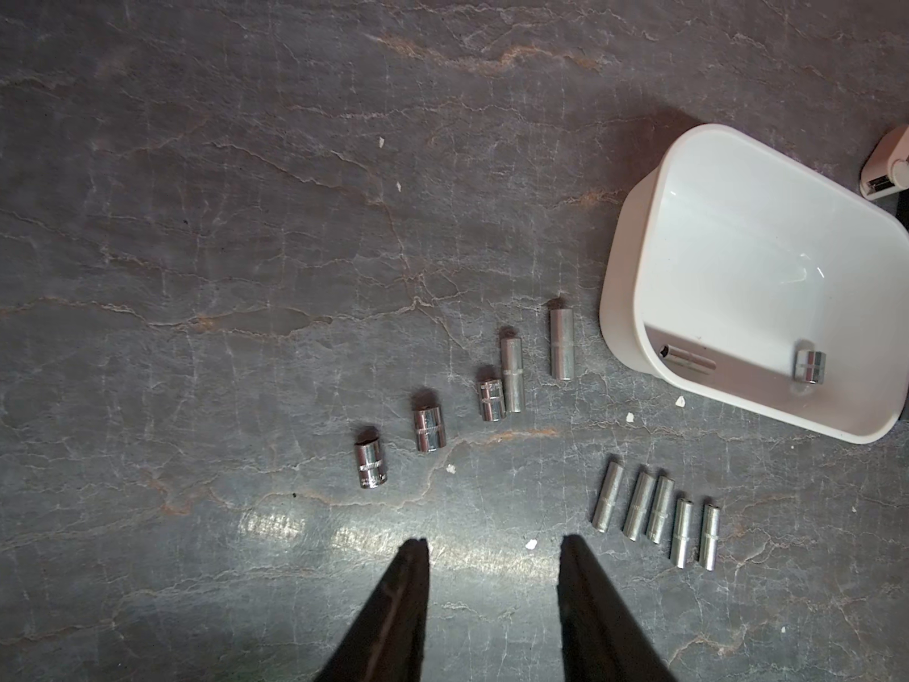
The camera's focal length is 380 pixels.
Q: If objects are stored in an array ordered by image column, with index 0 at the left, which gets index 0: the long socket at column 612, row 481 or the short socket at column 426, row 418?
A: the short socket
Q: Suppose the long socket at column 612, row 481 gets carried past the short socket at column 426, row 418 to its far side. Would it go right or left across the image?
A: left
